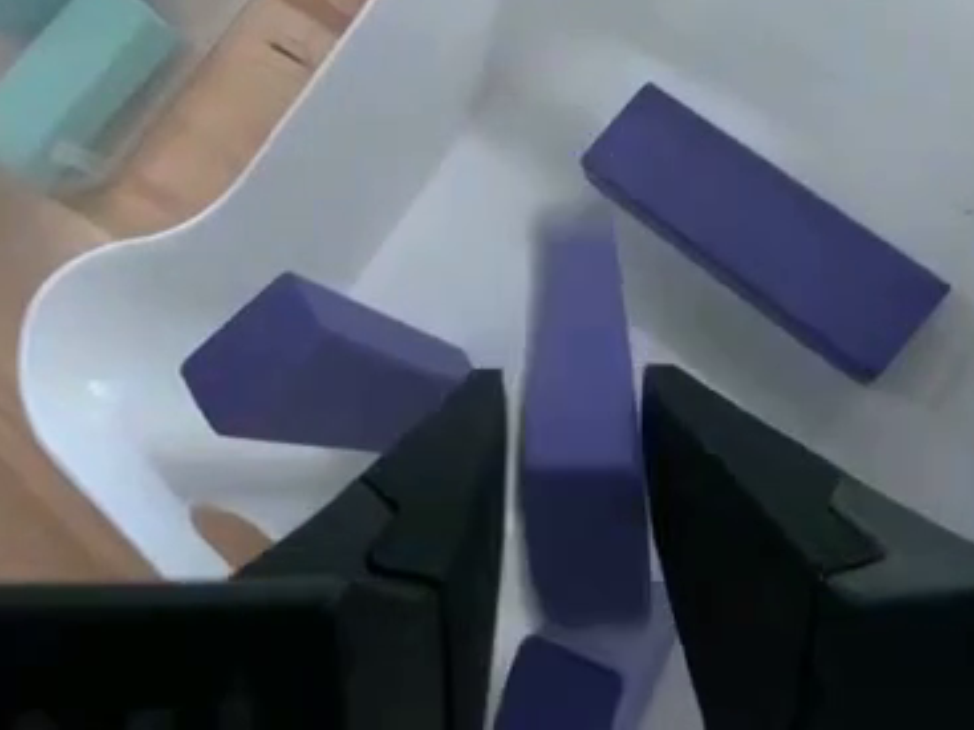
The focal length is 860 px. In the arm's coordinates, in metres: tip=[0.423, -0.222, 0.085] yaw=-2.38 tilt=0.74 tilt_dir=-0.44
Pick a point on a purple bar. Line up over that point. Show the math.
Purple bar: at (579, 426)
Going straight down, the gripper lands at: (583, 402)
Offset right in the image ≈ 0.001 m
Offset up in the image ≈ -0.004 m
Image right, in the arm's axes = (cos(yaw), sin(yaw)) = (cos(-2.38), sin(-2.38)) = (-0.724, -0.690)
Image up, in the arm's axes = (-sin(yaw), cos(yaw)) = (0.690, -0.724)
Move = offset right × image right + offset up × image up = 0.001 × (-0.724, -0.690) + (-0.004) × (0.690, -0.724) = (-0.003, 0.002) m
Target = tip + move = (0.423, -0.222) + (-0.003, 0.002) = (0.420, -0.220) m
Length of the move = √((-0.003)² + 0.002²) = 0.004 m
Lined up before moving (within 0.02 m)? 0.004 < 0.02, so yes
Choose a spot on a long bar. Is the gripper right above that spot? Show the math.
Long bar: at (765, 266)
Going straight down, the gripper lands at: (583, 402)
Offset right in the image ≈ 0.022 m
Offset up in the image ≈ 0.037 m
Image right, in the arm's axes = (cos(yaw), sin(yaw)) = (cos(-2.38), sin(-2.38)) = (-0.724, -0.690)
Image up, in the arm's axes = (-sin(yaw), cos(yaw)) = (0.690, -0.724)
Move = offset right × image right + offset up × image up = 0.022 × (-0.724, -0.690) + 0.037 × (0.690, -0.724) = (0.010, -0.042) m
Target = tip + move = (0.423, -0.222) + (0.010, -0.042) = (0.433, -0.264) m
Length of the move = √(0.010² + (-0.042)²) = 0.043 m
Lined up (within 0.02 m)? 0.043 ≥ 0.02, so no
